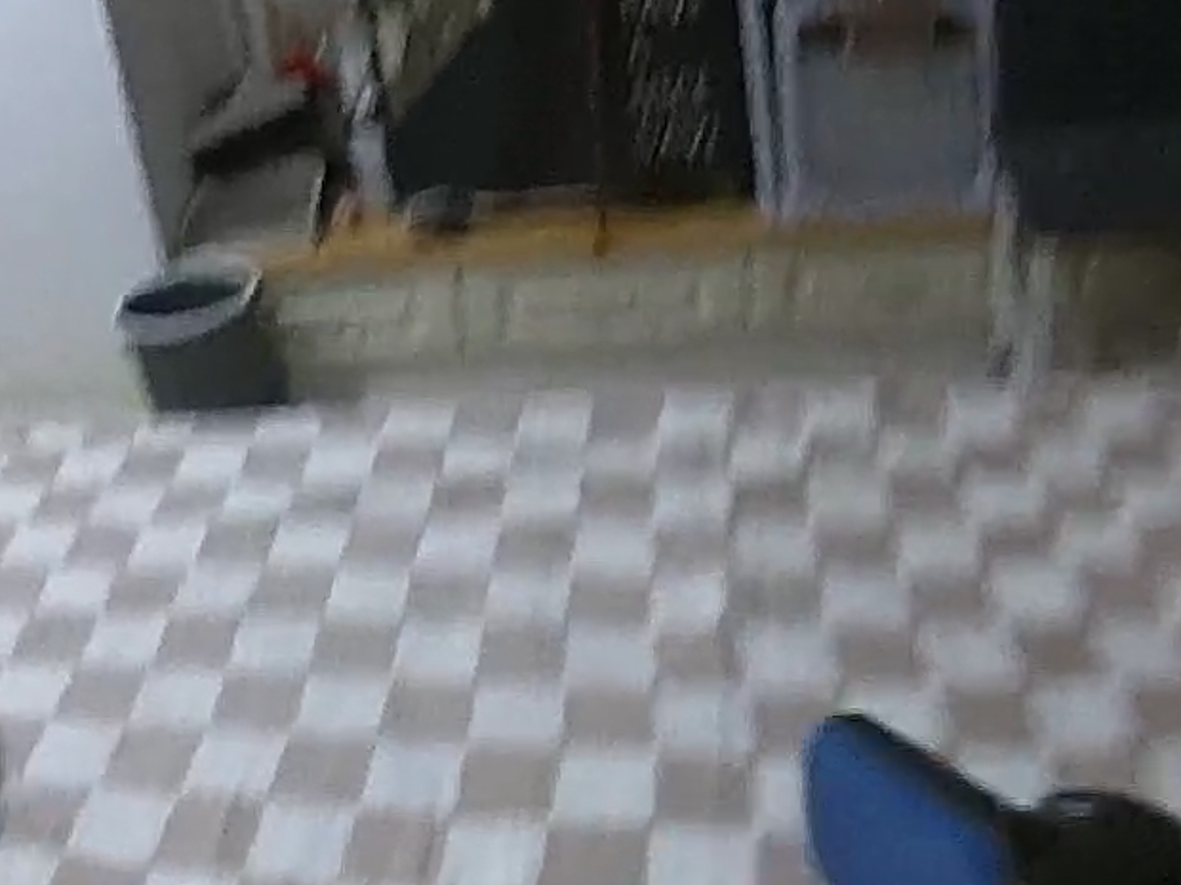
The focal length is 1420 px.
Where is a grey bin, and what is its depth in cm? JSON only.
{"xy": [199, 337], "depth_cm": 224.1}
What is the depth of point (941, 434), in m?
0.691
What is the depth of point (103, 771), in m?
0.573
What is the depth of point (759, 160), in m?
2.179
